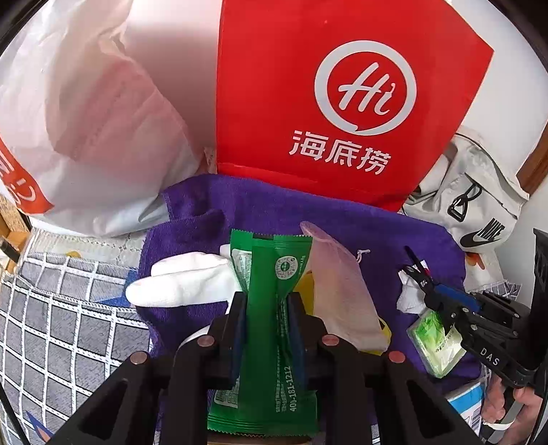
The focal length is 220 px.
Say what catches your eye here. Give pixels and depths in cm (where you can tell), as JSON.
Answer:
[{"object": "green snack packet", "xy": [279, 353], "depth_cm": 10.1}, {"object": "purple towel", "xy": [395, 230], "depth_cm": 24.5}, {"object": "red paper bag", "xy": [323, 83], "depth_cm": 13.8}, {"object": "white plastic bag", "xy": [71, 119]}, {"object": "pink mesh pouch", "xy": [341, 295]}, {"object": "white glove", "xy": [182, 281], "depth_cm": 12.0}]

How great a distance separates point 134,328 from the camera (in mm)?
144

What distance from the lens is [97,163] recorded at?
107mm

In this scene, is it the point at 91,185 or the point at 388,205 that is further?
the point at 388,205

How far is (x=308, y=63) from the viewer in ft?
0.41

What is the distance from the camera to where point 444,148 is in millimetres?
171

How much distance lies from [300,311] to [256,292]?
0.095 ft

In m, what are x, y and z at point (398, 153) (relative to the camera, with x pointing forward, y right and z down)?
(0.183, 0.120, -0.069)

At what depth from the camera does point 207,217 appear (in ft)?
0.63

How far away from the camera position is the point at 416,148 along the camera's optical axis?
0.576 ft

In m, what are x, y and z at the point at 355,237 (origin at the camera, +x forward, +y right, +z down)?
(0.241, 0.093, 0.016)

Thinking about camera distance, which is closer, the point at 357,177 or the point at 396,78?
the point at 396,78

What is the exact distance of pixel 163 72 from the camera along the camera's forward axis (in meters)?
0.20

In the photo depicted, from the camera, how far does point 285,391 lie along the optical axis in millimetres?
86

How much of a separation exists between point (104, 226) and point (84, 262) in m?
0.05

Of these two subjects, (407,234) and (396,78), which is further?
(407,234)

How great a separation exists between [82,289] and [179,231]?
0.12 m

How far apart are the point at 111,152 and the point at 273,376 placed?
6.60 inches
